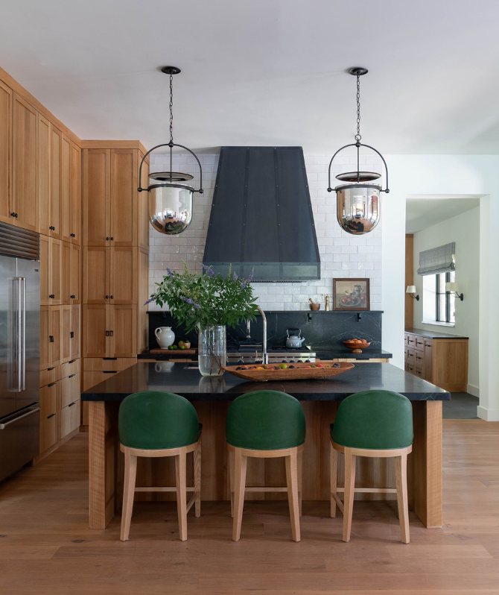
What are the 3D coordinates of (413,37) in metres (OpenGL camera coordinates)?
(1.05, 1.65, -3.28)

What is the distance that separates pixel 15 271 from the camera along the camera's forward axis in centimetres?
379

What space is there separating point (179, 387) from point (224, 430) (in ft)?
1.78

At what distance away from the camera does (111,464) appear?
10.7 ft

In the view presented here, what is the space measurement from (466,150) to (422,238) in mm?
5282

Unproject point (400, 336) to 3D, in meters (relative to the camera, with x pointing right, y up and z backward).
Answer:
(1.79, -0.46, -6.10)

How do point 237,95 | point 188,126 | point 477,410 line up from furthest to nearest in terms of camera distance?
point 477,410 > point 188,126 > point 237,95

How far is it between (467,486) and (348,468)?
148 centimetres

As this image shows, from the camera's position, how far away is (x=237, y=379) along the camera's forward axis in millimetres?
3400

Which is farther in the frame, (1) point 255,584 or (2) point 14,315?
(2) point 14,315

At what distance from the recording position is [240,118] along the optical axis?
189 inches

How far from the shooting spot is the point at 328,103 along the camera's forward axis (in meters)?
4.41

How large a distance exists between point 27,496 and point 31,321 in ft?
4.25

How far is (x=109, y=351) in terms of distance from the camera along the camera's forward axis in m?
5.50

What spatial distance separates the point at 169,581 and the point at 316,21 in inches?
126

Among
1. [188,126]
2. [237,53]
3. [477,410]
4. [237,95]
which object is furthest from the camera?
[477,410]

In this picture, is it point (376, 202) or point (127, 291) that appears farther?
point (127, 291)

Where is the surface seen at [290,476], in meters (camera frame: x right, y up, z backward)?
(0.23, -1.01, -2.89)

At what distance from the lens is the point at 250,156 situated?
5719 millimetres

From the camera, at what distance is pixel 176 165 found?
6.02 m

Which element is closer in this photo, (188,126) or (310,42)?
(310,42)

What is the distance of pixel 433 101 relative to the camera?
436 centimetres

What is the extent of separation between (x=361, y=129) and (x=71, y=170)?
2.95 metres
